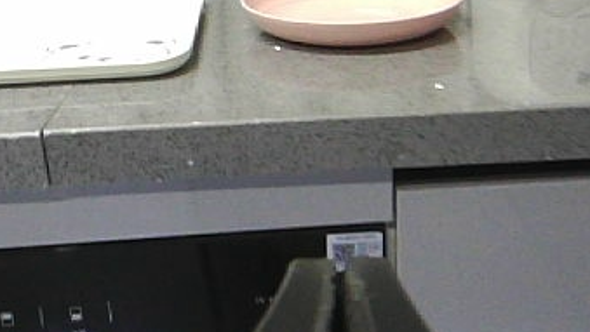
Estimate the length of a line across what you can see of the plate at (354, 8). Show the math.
Physical size: about 19.2 cm
Edges: (246, 8), (458, 8)
Size in the image = 458 - 246 = 212 px
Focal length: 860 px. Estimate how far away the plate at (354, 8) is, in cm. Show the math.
Distance = focal length * physical size / size in the image = 860 * 19.2 / 212 = 77.9 cm
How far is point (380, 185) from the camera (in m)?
0.59
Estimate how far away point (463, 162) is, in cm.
57.7
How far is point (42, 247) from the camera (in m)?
0.59
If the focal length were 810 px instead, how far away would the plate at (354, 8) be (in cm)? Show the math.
Distance = focal length * physical size / size in the image = 810 * 19.2 / 212 = 73.4 cm
